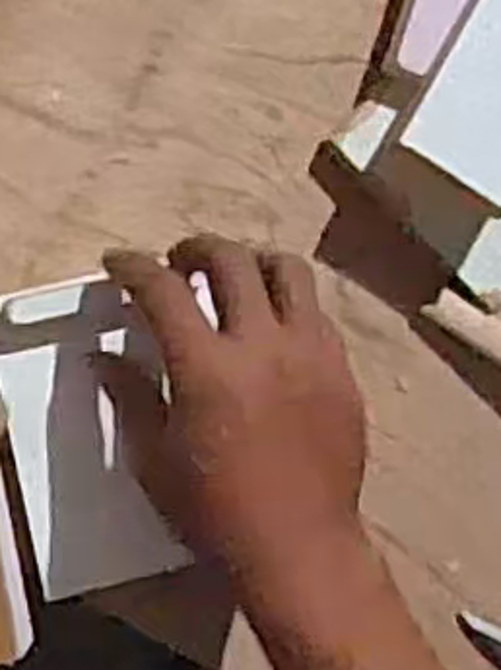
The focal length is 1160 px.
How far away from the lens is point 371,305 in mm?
598

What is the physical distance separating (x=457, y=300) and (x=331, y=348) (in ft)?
0.39

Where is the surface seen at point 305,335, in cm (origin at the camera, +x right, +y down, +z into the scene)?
(2.2, -0.1, 48.1)

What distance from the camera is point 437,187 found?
22.66 inches

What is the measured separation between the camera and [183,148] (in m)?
0.57

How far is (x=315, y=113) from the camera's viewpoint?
0.58 metres

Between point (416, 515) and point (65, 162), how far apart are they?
25.1cm

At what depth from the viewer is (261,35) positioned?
1.877 feet

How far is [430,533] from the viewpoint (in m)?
0.62

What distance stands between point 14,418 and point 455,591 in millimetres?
236

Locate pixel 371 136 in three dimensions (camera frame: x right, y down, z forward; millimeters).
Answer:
(60, -97, 573)

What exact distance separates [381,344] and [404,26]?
159mm

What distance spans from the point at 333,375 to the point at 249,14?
19.4 cm

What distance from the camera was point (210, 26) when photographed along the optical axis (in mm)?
563

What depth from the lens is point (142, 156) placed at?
1.849 feet

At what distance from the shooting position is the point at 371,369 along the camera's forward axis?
1.993ft

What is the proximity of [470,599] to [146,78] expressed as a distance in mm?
304

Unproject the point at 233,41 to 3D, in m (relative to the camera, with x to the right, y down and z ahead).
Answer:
(-0.007, -0.145, 0.568)
